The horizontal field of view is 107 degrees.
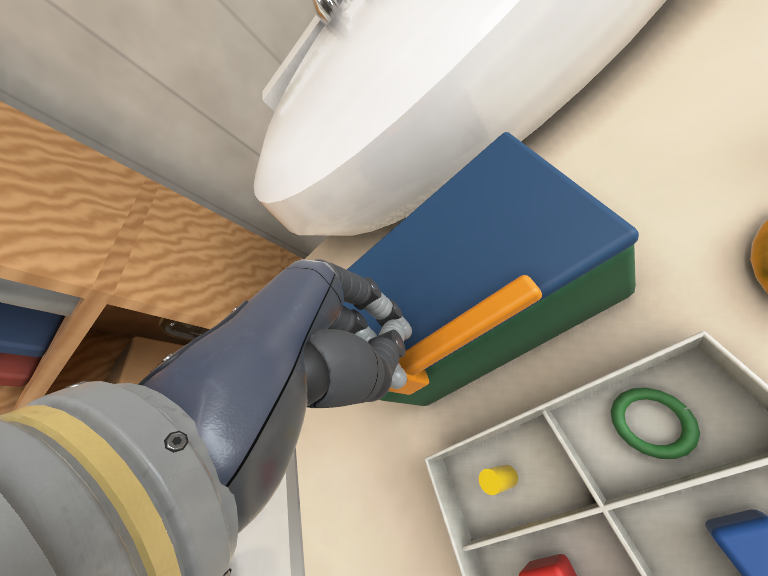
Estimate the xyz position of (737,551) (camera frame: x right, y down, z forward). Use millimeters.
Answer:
(175, 131, 141)

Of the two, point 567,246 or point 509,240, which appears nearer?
point 567,246

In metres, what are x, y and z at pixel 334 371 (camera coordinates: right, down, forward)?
(-0.017, 0.028, 0.097)

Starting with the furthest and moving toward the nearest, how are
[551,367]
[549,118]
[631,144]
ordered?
[549,118] > [631,144] > [551,367]

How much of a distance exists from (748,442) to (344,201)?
378mm

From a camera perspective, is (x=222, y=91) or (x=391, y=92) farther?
(x=222, y=91)

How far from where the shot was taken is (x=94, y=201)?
605 mm

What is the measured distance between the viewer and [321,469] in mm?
367

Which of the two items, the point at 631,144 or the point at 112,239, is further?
the point at 112,239

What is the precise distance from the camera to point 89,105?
731 mm

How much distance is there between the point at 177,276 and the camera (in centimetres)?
64.8

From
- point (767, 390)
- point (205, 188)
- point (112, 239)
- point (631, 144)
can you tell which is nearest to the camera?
point (767, 390)

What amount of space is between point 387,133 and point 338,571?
1.505 ft

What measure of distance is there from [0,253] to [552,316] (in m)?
0.757

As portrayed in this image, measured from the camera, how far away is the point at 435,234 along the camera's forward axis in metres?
0.249

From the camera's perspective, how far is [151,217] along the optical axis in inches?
27.15

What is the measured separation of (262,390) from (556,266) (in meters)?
0.178

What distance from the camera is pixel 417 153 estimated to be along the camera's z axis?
0.298 m

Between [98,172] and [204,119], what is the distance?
0.307 m

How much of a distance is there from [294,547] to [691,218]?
90.3 centimetres

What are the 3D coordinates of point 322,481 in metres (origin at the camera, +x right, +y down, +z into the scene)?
(-0.077, 0.244, 0.359)

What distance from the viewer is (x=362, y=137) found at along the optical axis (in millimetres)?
296

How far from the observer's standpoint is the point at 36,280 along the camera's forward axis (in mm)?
466
